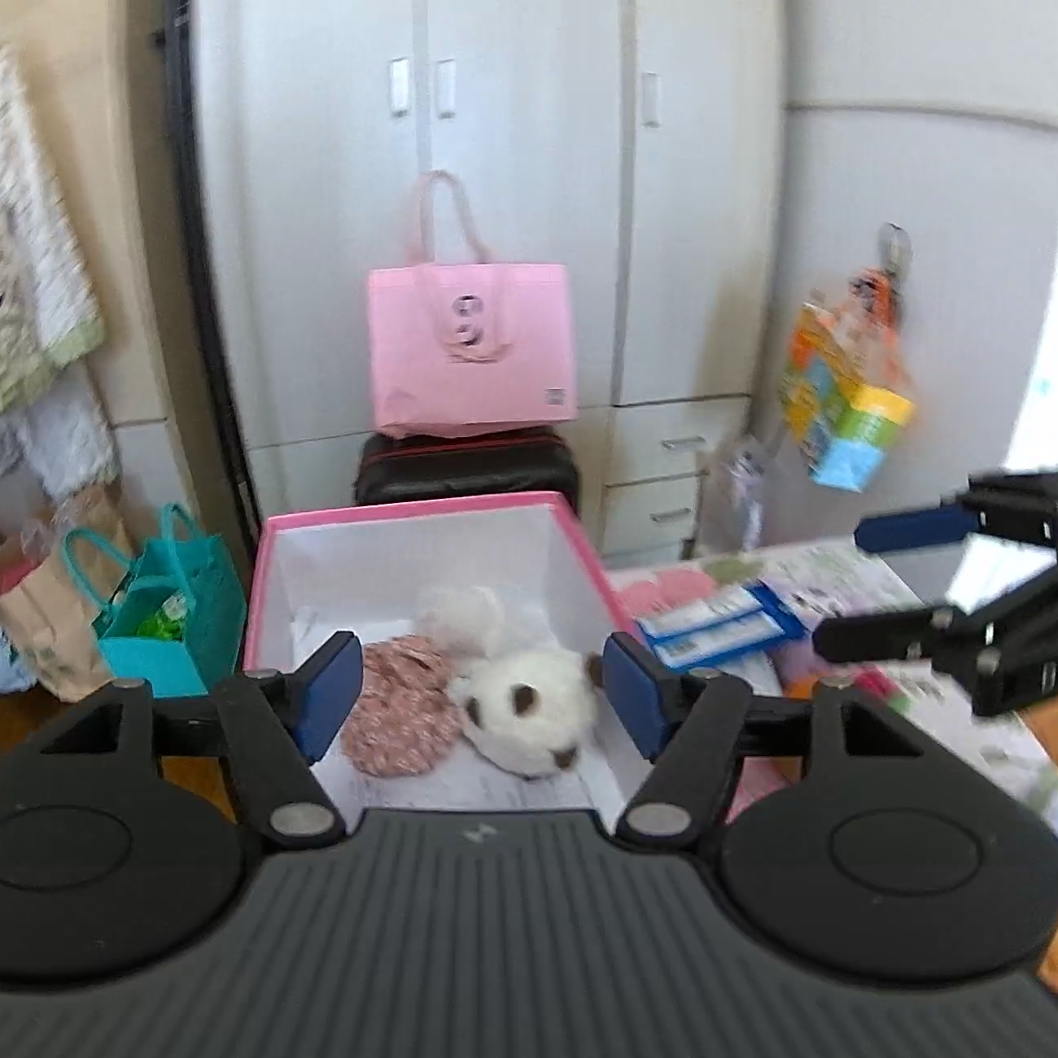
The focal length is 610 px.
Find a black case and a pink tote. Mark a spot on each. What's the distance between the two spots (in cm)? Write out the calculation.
Black case: pixel (521, 461), depth ≈ 94.9 cm
Pink tote: pixel (471, 347), depth ≈ 91.1 cm
Offset across the image ≈ 19.0 cm
Depth offset = 94.9 - 91.1 = 3.8 cm
Straight-line distance = sqrt(offset across the image^2 + depth offset^2) = sqrt(19.0^2 + 3.8^2) = 19.4 cm
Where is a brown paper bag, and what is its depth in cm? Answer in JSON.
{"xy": [46, 618], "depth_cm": 83.4}
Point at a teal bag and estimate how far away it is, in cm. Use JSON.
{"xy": [209, 637], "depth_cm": 93.7}
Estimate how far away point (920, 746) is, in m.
0.064
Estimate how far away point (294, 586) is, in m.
0.426
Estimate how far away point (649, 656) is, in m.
0.123
